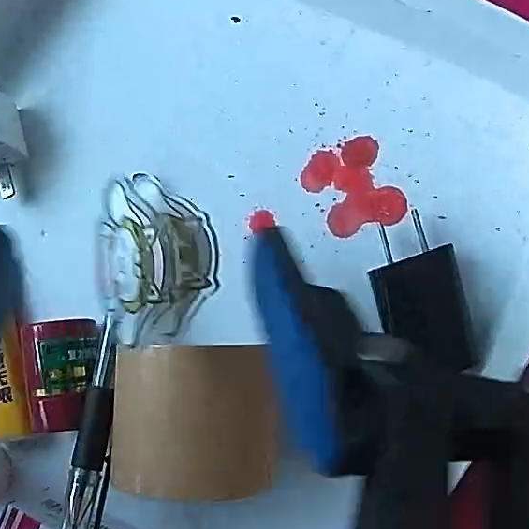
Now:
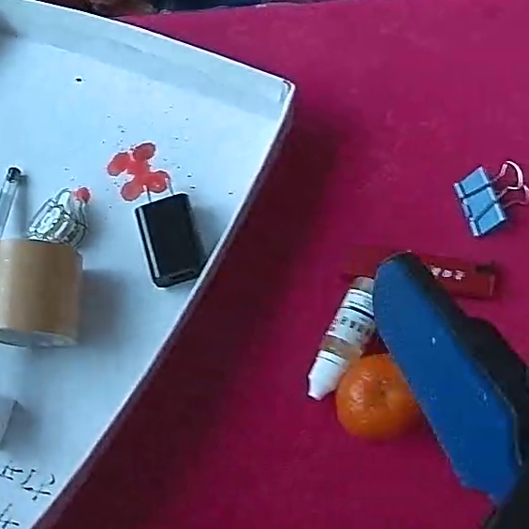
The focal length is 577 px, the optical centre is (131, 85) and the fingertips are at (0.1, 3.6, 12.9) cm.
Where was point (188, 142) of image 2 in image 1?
[430, 139]
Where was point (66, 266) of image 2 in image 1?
[257, 395]
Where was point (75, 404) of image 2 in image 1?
out of view
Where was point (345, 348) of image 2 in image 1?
out of view
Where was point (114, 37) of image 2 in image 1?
out of view
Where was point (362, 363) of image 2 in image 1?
out of view
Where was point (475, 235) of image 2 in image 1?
out of view
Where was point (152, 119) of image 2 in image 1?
[366, 94]
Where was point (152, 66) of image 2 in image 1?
[356, 1]
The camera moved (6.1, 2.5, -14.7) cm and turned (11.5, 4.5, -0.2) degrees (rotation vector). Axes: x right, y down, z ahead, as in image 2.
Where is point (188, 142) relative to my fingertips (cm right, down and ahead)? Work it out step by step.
Same point in image 1: (430, 139)
Lens distortion: too large to triangulate
Estimated depth ≈ 33.8 cm
Right of the camera = (x - centre x) · depth / focal length = (188 - 131) · 33.8 / 577 = 3.3 cm
Down from the camera = (y - centre y) · depth / focal length = (142 - 85) · 33.8 / 577 = 3.3 cm
Offset = (right, down, depth) - fingertips = (3.3, 3.3, 33.8) - (0.1, 3.6, 12.9) = (3.2, -0.3, 20.9) cm
Would closing now pinch that exact spot? no
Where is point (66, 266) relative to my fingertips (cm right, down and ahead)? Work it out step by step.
Same point in image 1: (257, 395)
Lens distortion: large, but it mostly cancels out here
With the camera's turn undone = (257, 395) rotated by (-11.5, -4.5, 0.2) degrees = (223, 559)
Shift in y = 559 - 266 = 293 px
Pixels from centre = 559 - 85 = 474 px
Depth = (focal length · move down - pixels from centre · move ahead) / shift = (577 · 2.5 - 474 · (-14.7)) / 293 = (1442.5 - (-6967.8)) / 293 = 8410.3 / 293 = 28.7 cm
Right of the camera ≈ -3.4 cm
Down from the camera ≈ 9.3 cm
Offset = (right, down, depth) - fingertips = (-3.4, 9.3, 28.7) - (0.1, 3.6, 12.9) = (-3.5, 5.7, 15.8) cm
Would closing now pinch that exact spot? no
